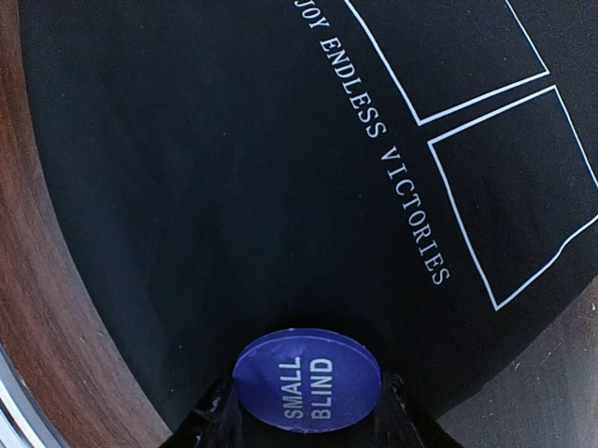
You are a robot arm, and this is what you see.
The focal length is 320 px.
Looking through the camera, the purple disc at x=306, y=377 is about 8.4cm away.
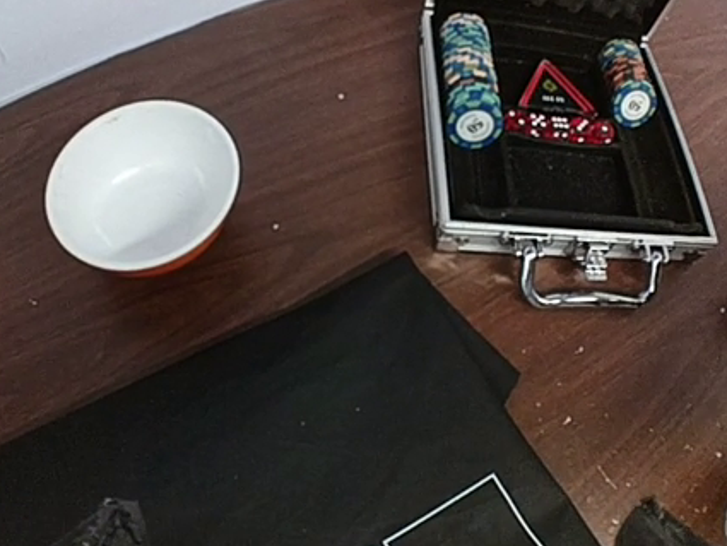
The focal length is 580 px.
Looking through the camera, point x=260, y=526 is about 28.2cm away.
